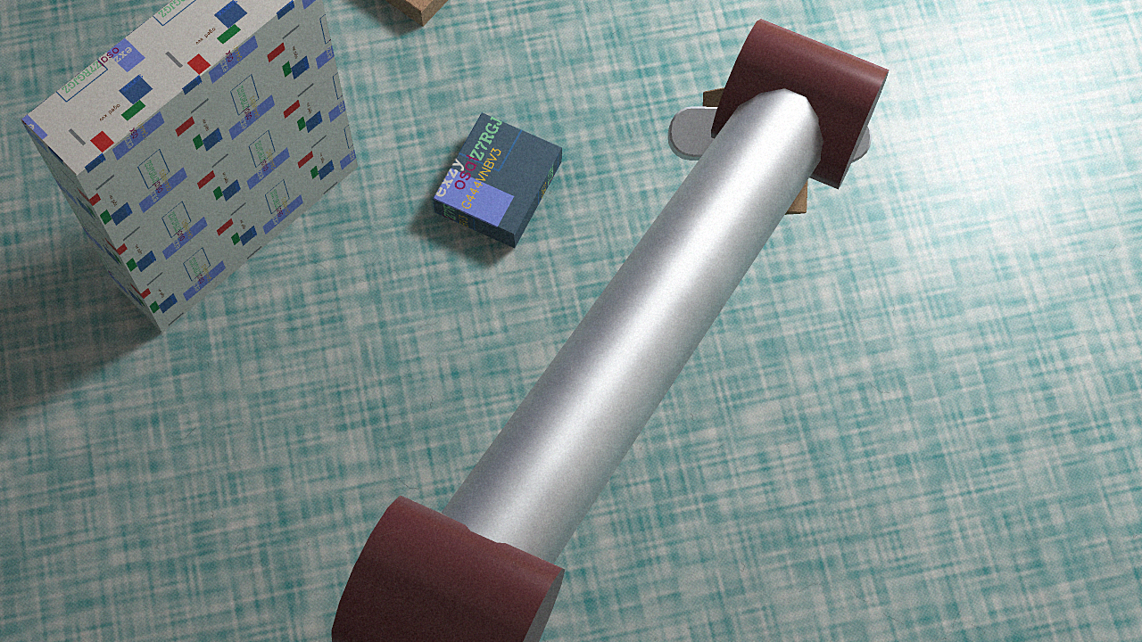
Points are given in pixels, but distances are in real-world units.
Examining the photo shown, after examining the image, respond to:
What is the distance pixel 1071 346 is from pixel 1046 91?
0.221 meters

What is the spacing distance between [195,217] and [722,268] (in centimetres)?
62.2

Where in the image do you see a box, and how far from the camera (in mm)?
(498, 180), 1384 mm

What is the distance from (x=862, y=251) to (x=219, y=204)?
1.619 ft

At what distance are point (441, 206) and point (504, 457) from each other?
73.8cm

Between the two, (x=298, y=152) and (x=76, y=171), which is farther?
(x=298, y=152)

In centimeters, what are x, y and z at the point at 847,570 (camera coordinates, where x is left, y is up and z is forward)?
(-20.1, -18.2, 130.1)

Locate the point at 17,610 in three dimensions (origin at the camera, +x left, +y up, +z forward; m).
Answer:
(0.397, -0.208, 1.281)

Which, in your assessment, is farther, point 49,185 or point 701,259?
point 49,185

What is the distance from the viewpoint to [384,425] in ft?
4.385

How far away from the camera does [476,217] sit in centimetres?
137.2

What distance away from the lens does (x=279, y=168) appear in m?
1.312

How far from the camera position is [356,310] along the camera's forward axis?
137.0cm

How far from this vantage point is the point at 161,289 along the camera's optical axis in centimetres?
130.8

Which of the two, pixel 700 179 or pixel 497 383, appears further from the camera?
pixel 497 383

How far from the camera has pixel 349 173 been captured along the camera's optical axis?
141.1 centimetres

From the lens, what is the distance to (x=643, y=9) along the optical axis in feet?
4.830

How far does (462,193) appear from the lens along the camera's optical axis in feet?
4.524
